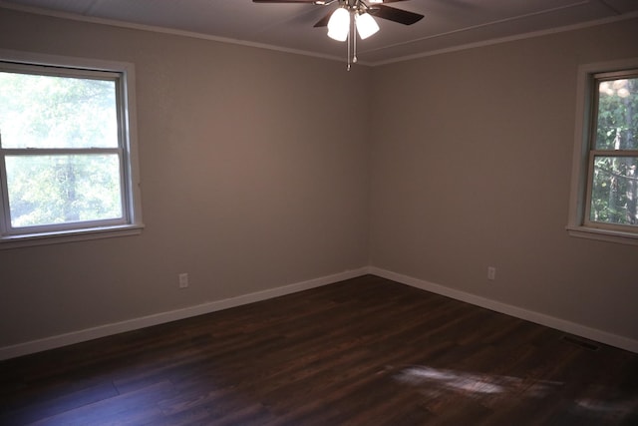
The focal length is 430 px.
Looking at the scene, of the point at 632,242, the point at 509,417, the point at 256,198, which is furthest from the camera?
the point at 256,198

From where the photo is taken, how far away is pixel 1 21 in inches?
114

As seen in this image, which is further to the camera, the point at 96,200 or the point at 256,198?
the point at 256,198

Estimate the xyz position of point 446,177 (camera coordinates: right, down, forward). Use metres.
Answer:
(1.29, -0.36, 4.41)

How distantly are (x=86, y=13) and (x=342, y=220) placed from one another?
10.1 feet

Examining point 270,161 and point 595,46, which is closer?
point 595,46

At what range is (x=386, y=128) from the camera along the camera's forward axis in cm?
495

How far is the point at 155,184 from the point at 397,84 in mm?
2756

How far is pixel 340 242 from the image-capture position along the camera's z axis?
16.4 ft

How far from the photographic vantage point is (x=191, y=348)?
3318 millimetres

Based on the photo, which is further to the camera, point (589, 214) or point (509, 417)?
point (589, 214)

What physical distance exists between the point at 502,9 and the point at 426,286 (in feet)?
9.13

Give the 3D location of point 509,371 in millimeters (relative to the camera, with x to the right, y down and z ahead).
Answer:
(1310, 1088, 2984)

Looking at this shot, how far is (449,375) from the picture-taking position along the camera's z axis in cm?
294

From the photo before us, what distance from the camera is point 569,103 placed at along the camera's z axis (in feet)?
11.4

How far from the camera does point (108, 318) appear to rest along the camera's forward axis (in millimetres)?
3520

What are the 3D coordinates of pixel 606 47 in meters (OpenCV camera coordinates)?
(2.15, -1.23, 3.24)

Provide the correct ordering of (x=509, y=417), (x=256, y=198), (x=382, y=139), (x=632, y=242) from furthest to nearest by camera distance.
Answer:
(x=382, y=139)
(x=256, y=198)
(x=632, y=242)
(x=509, y=417)

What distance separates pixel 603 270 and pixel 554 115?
1.30m

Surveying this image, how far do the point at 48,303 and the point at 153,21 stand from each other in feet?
7.46

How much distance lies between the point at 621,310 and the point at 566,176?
43.7 inches

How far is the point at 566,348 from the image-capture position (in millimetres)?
3322

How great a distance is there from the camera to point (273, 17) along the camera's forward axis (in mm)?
3180
